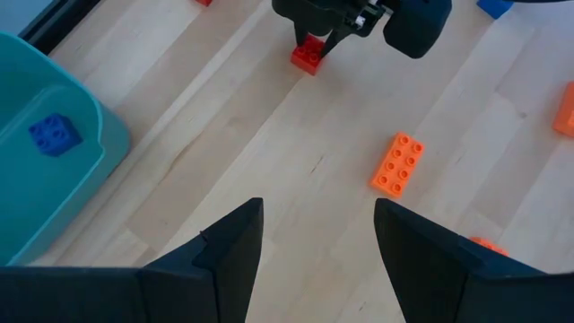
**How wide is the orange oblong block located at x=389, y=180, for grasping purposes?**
1.3 in

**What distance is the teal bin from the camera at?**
11.9 in

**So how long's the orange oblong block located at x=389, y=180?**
2.5 in

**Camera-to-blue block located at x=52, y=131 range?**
11.4 in

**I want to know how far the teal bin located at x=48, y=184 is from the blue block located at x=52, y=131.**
2.3 in

